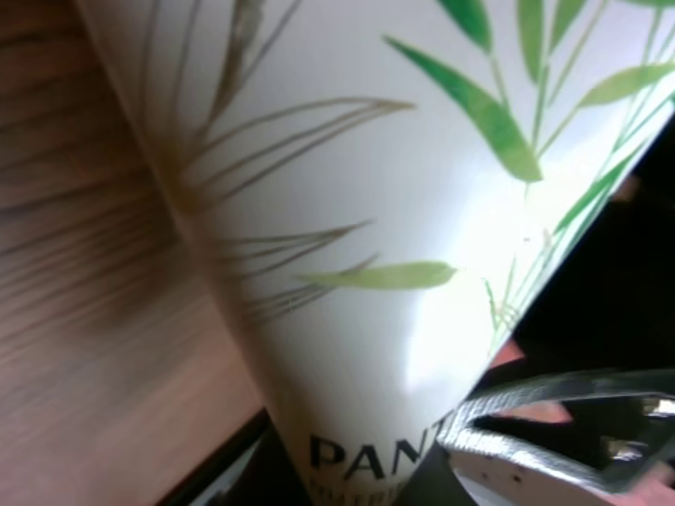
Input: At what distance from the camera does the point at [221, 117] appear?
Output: ~4.8 centimetres.
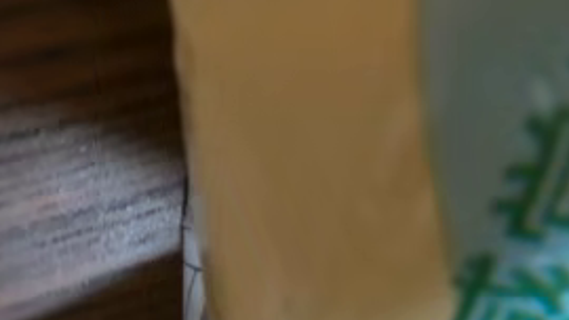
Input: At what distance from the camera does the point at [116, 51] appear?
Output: ~8.8 centimetres.
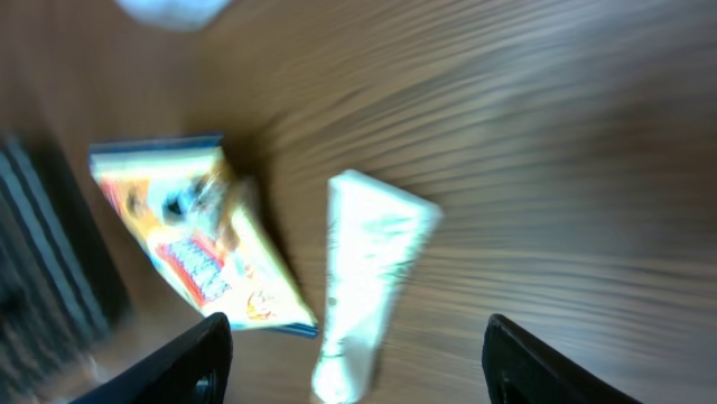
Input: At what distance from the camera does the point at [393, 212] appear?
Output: ~24.0 centimetres.
